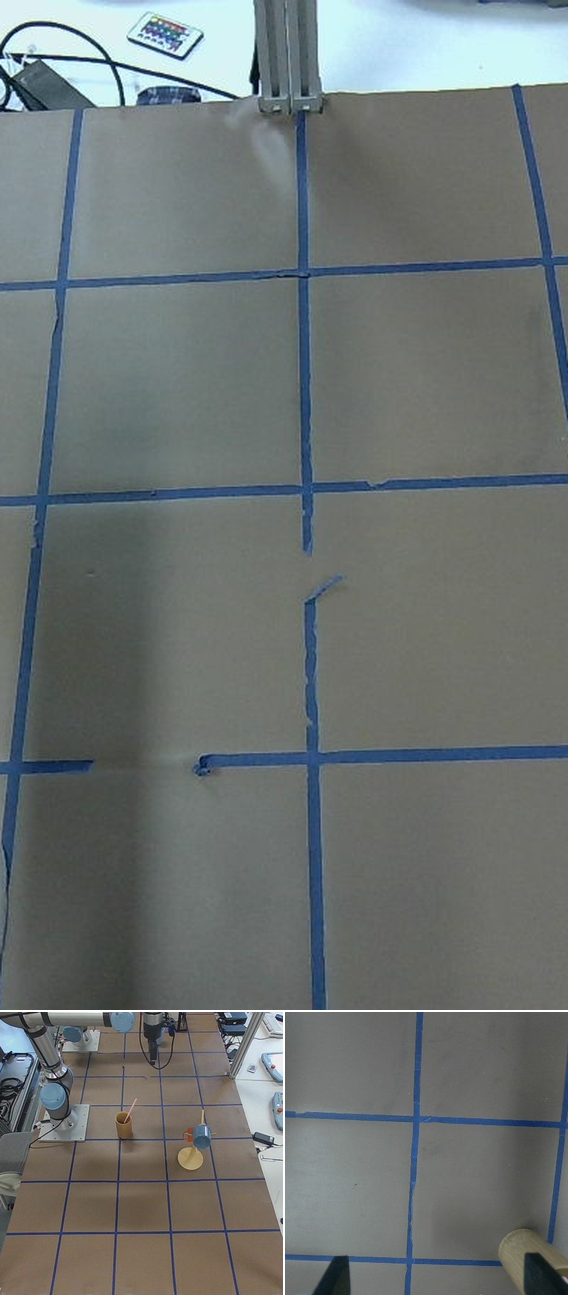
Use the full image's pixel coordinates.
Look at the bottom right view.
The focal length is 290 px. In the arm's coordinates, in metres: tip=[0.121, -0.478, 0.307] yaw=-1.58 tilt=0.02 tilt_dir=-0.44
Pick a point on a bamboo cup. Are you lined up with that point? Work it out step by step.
Bamboo cup: pixel (541, 1260)
Going straight down, the gripper lands at: (419, 1179)
Offset right in the picture: about 0.048 m
Offset up in the picture: about 0.011 m (measured parallel to the ground, though from here the point appears below the landing spot)
Picture right, in the arm's axes = (cos(yaw), sin(yaw)) = (cos(-1.58), sin(-1.58)) = (-0.009, -1.000)
Picture up, in the arm's axes = (-sin(yaw), cos(yaw)) = (1.000, -0.009)
Move = offset right * picture right + offset up * picture up = 0.048 * (-0.009, -1.000) + 0.011 * (1.000, -0.009) = (0.011, -0.048) m
Target = tip + move = (0.121, -0.478) + (0.011, -0.048) = (0.132, -0.526) m
Length of the move = sqrt(0.011^2 + (-0.048)^2) = 0.049 m
Lined up (within 0.02 m)? 0.049 >= 0.02, so no
